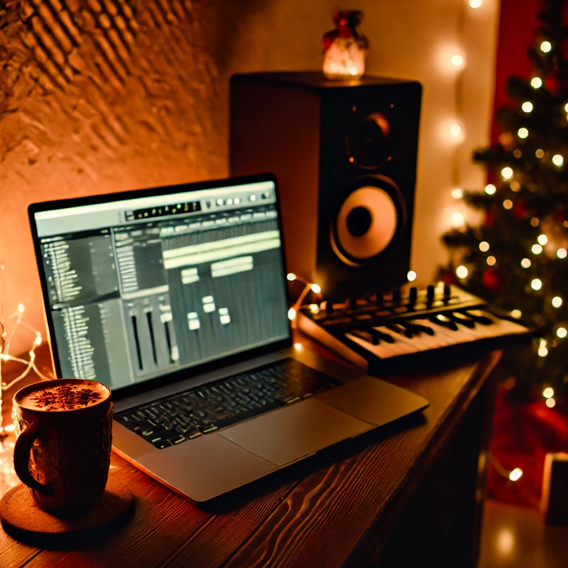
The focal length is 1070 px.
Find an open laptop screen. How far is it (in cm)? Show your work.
Position in the image: (161, 278)
Endpoints: (45, 300), (281, 255)
Apparent span = √((281 - 45)² + (300 - 255)²) = 240 px
Actual span ≈ 26.5 cm
Distance from the camera = focal length × actual span / apparent span = 1070 × 26.5 / 240 = 118.1 cm
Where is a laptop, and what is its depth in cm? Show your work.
Position in the image: (196, 333)
Endpoints: (65, 199), (315, 452)
Apparent span = √((315 - 65)² + (452 - 199)²) = 356 px
Actual span ≈ 38.4 cm
Distance from the camera = focal length × actual span / apparent span = 1070 × 38.4 / 356 = 115.4 cm
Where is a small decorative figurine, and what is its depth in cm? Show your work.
Position in the image: (345, 47)
Endpoints: (341, 78), (348, 10)
Apparent span = √((348 - 341)² + (78 - 10)²) = 68 px
Actual span ≈ 9.1 cm
Distance from the camera = focal length × actual span / apparent span = 1070 × 9.1 / 68 = 143.2 cm
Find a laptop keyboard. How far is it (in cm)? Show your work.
Position in the image: (223, 402)
Endpoints: (128, 428), (333, 377)
Apparent span = √((333 - 128)² + (428 - 377)²) = 211 px
Actual span ≈ 22.5 cm
Distance from the camera = focal length × actual span / apparent span = 1070 × 22.5 / 211 = 114.1 cm
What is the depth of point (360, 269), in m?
1.44
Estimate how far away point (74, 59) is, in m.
1.27
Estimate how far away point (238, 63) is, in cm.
153.1
